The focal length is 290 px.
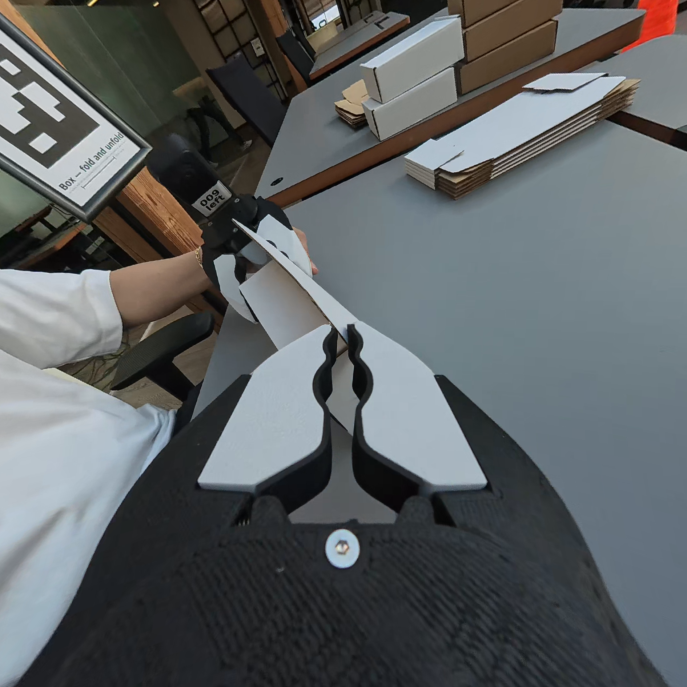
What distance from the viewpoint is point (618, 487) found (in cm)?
16.8

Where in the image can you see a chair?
[163,346]

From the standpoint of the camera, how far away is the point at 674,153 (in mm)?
303

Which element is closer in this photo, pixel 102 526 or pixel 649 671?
pixel 649 671

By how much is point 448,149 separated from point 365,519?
1.622 feet

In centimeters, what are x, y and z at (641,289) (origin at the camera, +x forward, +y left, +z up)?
(23.3, -23.5, 4.2)

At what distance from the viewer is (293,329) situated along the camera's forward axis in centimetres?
21.1

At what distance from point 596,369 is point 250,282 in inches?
11.14

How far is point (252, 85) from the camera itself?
3.787 ft

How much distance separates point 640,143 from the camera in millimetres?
332

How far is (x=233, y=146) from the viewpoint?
16.057 ft

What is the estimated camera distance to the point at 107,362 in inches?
86.97

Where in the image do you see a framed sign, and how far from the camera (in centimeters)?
[50,109], 53.2 centimeters

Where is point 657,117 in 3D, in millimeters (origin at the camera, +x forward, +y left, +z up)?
(346, -368, 264)

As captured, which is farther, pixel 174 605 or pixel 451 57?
pixel 451 57

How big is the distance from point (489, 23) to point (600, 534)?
0.72 meters

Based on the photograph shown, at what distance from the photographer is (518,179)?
381 millimetres

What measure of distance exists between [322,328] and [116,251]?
3.27 metres

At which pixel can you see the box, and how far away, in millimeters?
(288, 309), 222 millimeters

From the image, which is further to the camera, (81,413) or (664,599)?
(81,413)
